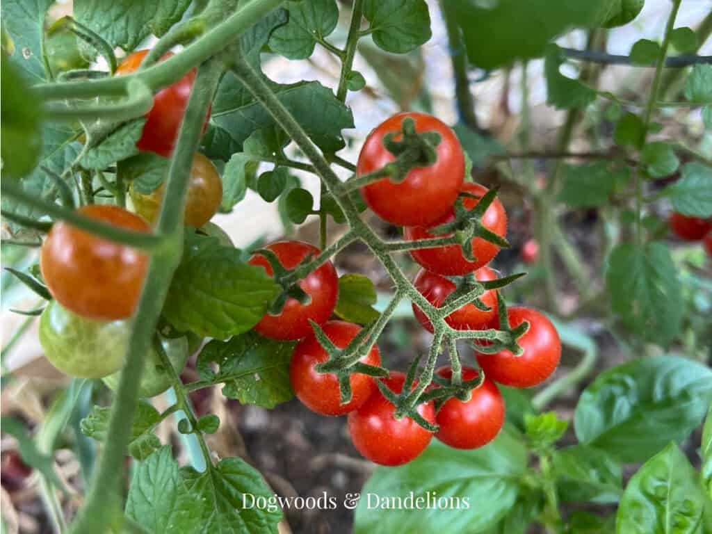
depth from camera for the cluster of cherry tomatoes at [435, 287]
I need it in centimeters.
27.6 cm.
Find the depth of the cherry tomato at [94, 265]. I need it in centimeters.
20.9 cm.
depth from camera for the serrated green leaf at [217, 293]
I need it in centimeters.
23.4 cm.
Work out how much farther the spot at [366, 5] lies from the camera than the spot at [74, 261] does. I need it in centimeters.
5.9 cm.
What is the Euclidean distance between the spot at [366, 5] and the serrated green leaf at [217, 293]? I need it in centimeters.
9.1 cm.
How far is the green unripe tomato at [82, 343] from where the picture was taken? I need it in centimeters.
24.4 cm.
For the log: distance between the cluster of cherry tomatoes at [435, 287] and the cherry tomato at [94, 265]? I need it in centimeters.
10.2 cm.
